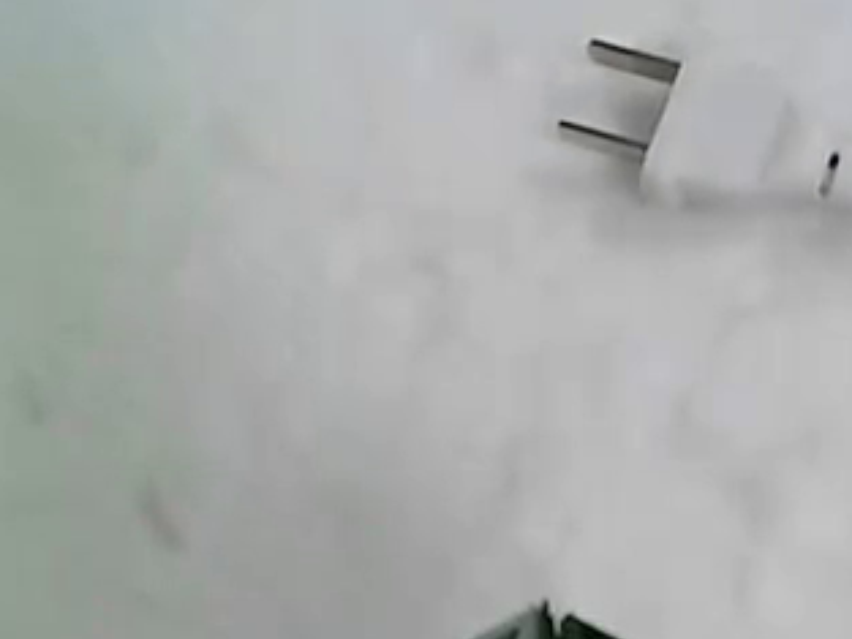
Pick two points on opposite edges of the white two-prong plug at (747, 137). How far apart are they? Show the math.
Physical size: about 1.6 cm
Opposite edges: (737, 199), (759, 70)
Apparent size = sqrt((759 - 737)^2 + (199 - 70)^2) = 131 px
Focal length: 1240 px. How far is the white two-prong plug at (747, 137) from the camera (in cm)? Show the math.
Depth = focal length * physical size / apparent size = 1240 * 1.6 / 131 = 15.1 cm
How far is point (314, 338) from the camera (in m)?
0.16
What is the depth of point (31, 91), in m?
0.17
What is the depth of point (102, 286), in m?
0.17
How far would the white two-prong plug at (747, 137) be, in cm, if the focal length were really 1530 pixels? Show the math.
Depth = focal length * physical size / apparent size = 1530 * 1.6 / 131 = 18.7 cm
